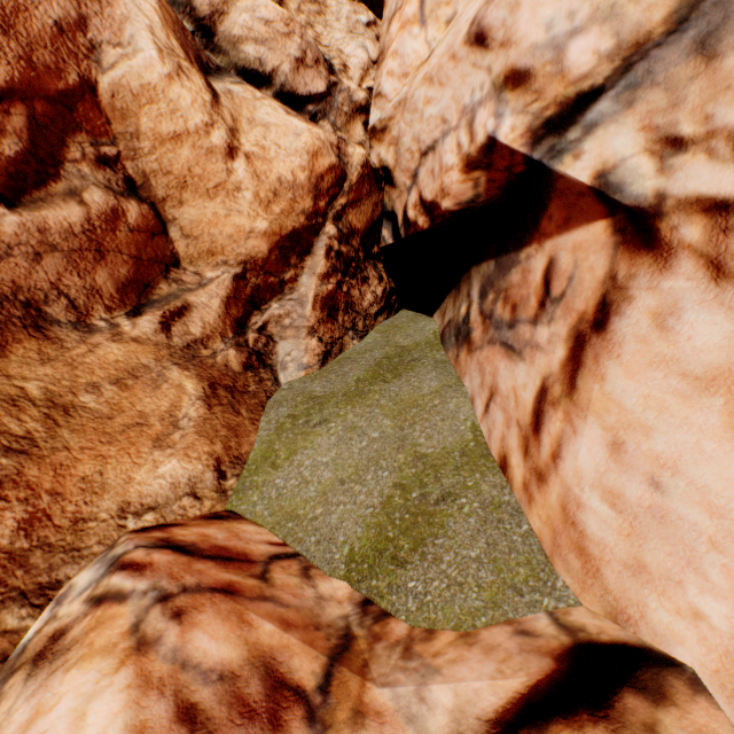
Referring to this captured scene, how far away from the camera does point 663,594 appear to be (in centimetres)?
346

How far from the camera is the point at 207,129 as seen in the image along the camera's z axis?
608cm

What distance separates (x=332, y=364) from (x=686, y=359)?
25.2ft

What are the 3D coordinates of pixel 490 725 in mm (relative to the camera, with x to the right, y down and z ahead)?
(1106, 3214, 3291)

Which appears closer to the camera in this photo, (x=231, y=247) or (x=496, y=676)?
(x=496, y=676)

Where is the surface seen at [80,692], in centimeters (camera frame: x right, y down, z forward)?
(-267, 303, 342)

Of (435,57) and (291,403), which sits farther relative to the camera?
(291,403)

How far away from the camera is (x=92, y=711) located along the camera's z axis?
3.30 m

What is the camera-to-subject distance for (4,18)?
4.49m

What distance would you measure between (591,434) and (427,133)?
6.29 metres

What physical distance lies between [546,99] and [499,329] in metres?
3.42

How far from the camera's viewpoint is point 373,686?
3703mm

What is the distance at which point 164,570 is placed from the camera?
4.62 meters

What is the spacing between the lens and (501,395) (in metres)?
6.33

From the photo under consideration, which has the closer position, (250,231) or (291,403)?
(250,231)

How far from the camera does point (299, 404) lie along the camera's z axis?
28.0 feet

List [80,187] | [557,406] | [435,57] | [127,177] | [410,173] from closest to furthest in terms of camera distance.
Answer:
[557,406] < [80,187] < [127,177] < [435,57] < [410,173]

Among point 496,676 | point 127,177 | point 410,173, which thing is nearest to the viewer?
point 496,676

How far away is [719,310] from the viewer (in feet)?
10.5

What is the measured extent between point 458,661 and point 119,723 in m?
3.19

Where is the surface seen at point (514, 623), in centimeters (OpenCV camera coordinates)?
(168, 291, 417)

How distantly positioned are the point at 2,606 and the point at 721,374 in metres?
7.70

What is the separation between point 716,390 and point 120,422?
7.44 meters
